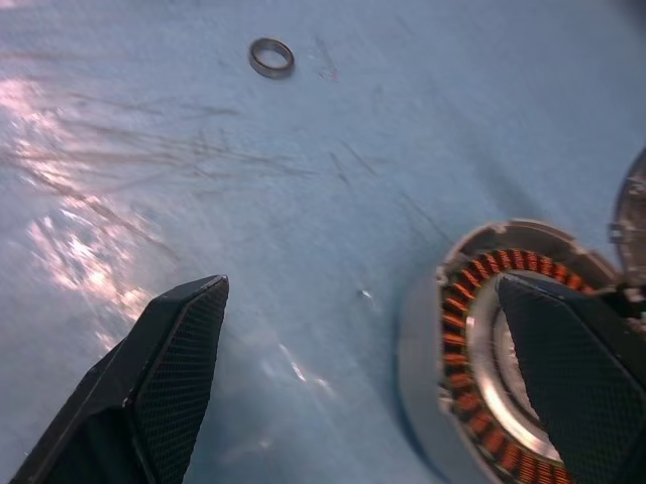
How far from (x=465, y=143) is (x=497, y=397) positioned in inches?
5.31

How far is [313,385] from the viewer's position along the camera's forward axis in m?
0.14

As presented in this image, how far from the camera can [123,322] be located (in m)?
0.12

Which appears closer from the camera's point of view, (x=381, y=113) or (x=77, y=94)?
(x=77, y=94)

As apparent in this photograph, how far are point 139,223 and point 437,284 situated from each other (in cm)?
10.4

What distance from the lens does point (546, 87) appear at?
0.840ft

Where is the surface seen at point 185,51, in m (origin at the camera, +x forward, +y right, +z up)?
(0.172, -0.058, 0.084)

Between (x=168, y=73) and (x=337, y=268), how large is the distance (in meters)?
0.11

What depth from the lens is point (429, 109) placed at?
0.21m

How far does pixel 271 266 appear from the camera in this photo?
0.481 feet

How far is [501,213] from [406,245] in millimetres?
62

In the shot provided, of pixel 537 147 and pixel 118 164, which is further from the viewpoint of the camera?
pixel 537 147

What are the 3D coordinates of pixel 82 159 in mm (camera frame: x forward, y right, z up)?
(139, -83, 30)

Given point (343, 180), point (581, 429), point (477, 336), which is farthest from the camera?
point (343, 180)

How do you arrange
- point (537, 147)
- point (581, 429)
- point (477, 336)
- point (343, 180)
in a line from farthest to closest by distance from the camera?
point (537, 147) → point (343, 180) → point (477, 336) → point (581, 429)

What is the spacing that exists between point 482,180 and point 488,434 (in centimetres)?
12.8

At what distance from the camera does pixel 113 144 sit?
0.14m

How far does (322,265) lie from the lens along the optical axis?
154mm

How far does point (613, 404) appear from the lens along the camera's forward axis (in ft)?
0.21

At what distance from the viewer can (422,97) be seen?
0.21m

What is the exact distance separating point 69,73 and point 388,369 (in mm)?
164

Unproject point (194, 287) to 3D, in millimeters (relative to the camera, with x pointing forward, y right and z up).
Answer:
(90, -28, -10)

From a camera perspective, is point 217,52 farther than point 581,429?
Yes
